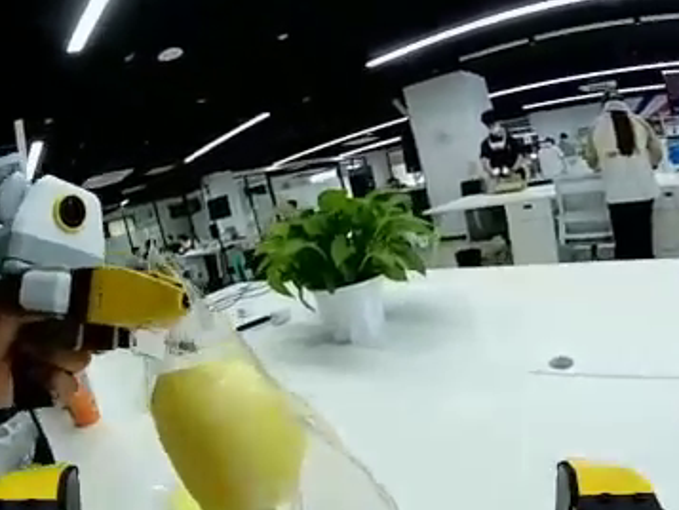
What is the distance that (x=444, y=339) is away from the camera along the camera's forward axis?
29.37 inches

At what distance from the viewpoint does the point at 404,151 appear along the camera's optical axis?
233.27 inches

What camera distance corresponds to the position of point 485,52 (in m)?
4.69

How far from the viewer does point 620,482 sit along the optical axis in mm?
72

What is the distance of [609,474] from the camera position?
77mm

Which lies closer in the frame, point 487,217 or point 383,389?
point 383,389

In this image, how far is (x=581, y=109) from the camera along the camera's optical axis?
518.6 cm

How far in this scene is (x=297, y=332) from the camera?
1007mm

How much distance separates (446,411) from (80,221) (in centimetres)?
48.5

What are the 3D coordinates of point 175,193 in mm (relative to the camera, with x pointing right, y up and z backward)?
(-2407, 958, -5566)

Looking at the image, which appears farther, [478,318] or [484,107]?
[484,107]

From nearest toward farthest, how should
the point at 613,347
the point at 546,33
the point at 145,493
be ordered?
the point at 145,493 → the point at 613,347 → the point at 546,33

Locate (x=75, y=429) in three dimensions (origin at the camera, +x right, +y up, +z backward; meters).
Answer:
(-0.576, -0.367, -0.672)

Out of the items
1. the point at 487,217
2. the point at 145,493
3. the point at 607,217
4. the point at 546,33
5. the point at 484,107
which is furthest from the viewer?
the point at 484,107

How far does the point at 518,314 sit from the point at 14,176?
0.83 meters

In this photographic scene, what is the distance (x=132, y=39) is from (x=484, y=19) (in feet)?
10.79

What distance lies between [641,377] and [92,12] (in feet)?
9.04

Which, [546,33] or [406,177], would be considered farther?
[406,177]

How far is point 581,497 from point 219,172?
598.0 centimetres

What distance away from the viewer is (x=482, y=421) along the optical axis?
0.46 metres

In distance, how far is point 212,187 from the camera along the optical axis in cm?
554.1

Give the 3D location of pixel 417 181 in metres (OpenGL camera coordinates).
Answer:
(1.173, 1.113, -5.907)

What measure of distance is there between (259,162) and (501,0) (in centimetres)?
392.5
